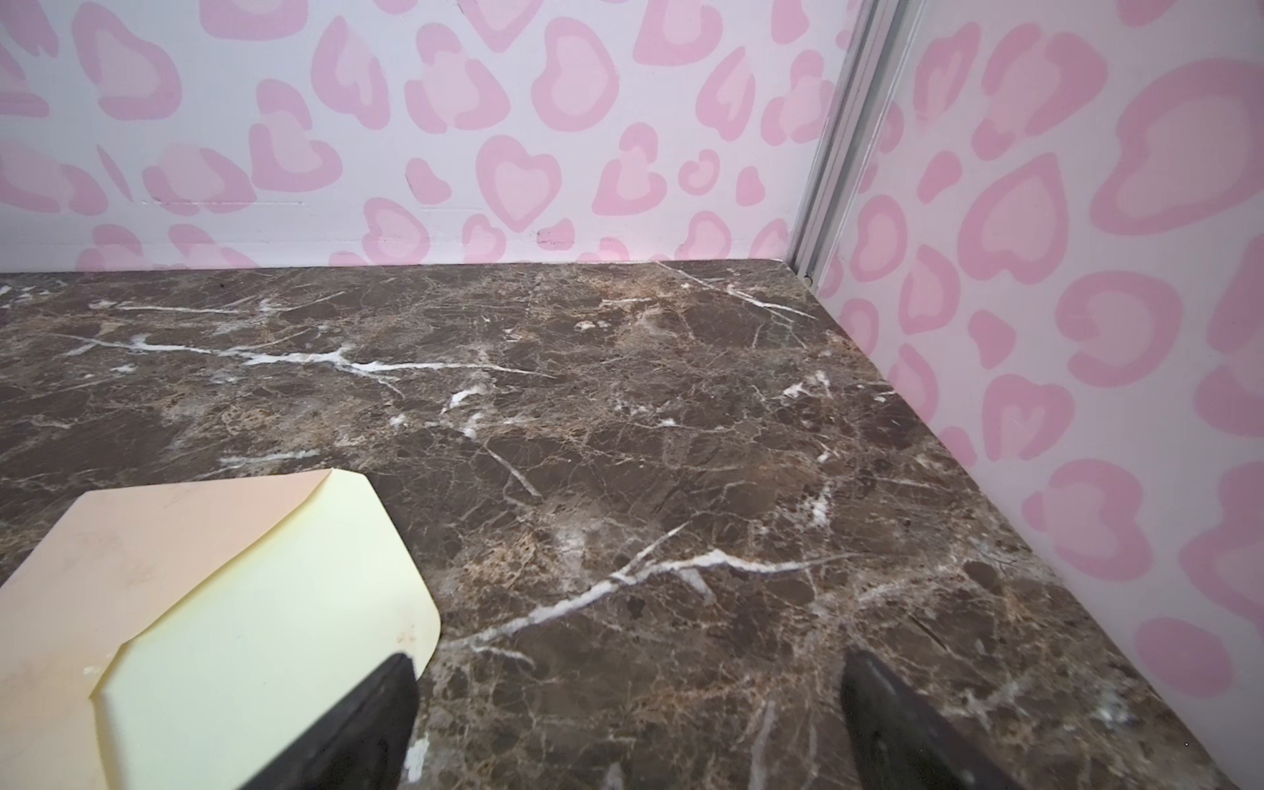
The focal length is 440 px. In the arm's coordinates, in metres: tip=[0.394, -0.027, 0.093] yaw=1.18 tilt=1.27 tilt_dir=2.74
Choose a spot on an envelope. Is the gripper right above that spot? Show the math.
Envelope: at (172, 616)
Where the gripper would land: (614, 744)
Offset right in the picture ≈ -0.176 m
Offset up in the picture ≈ 0.038 m
Picture right, in the arm's axes = (cos(yaw), sin(yaw)) = (cos(1.18), sin(1.18)) = (0.381, 0.925)
Picture up, in the arm's axes = (-sin(yaw), cos(yaw)) = (-0.925, 0.381)
Move = offset right × picture right + offset up × picture up = -0.176 × (0.381, 0.925) + 0.038 × (-0.925, 0.381) = (-0.102, -0.148) m
New position = tip + move = (0.394, -0.027) + (-0.102, -0.148) = (0.292, -0.175) m
Length of the move = √((-0.102)² + (-0.148)²) = 0.180 m
Lined up (within 0.02 m)? 0.180 ≥ 0.02, so no
